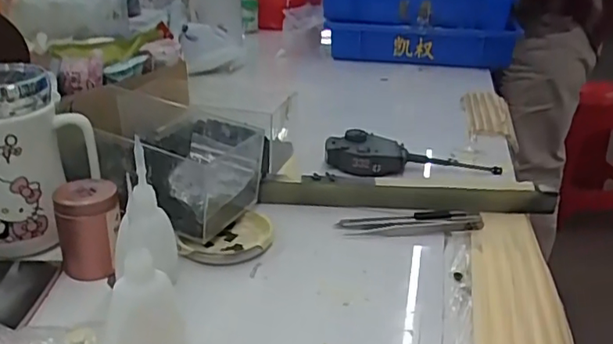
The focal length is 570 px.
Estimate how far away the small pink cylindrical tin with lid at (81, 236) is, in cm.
43.2
